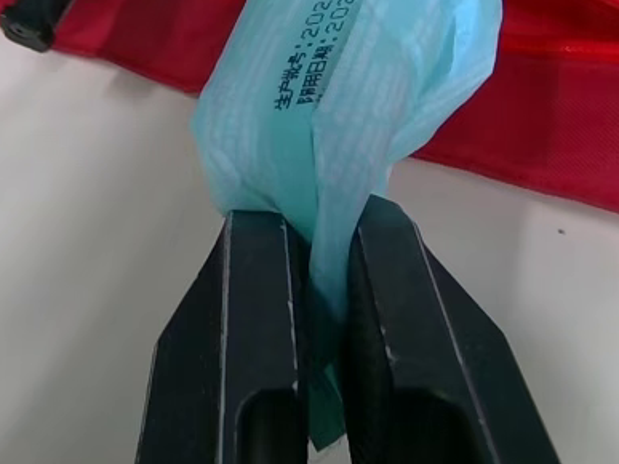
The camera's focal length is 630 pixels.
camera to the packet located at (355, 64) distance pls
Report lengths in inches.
3.1 in
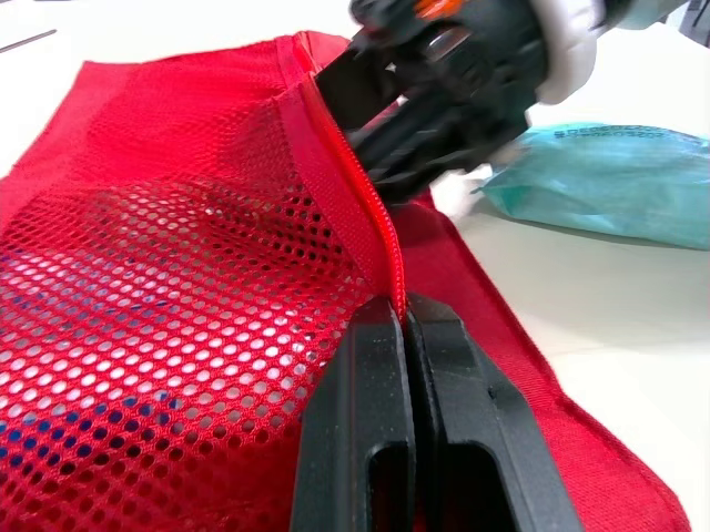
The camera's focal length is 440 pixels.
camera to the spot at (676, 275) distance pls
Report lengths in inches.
6.6 in
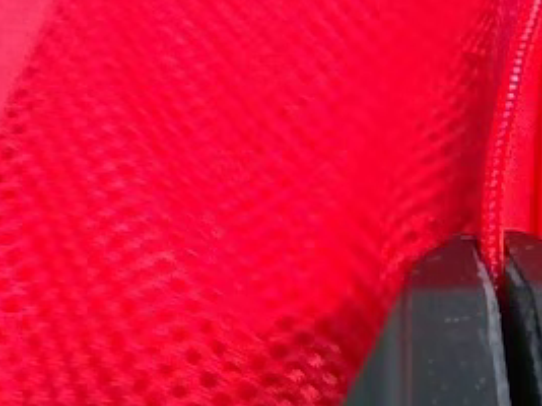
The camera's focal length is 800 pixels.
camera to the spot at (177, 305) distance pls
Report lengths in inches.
4.4 in
